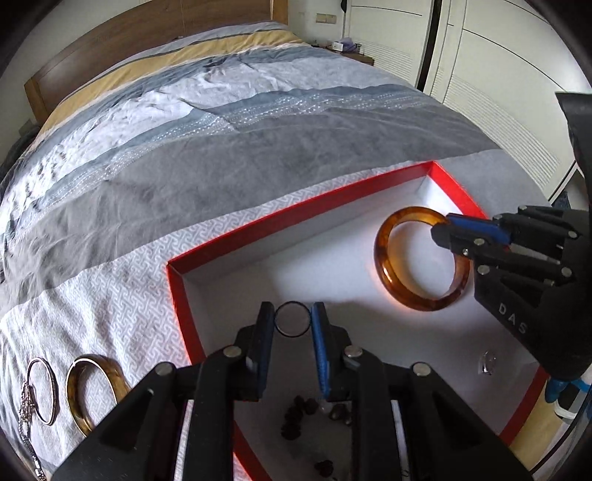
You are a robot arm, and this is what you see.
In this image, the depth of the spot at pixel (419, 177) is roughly 15 centimetres.
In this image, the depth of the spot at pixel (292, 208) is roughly 12 centimetres.
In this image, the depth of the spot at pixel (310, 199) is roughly 12 centimetres.
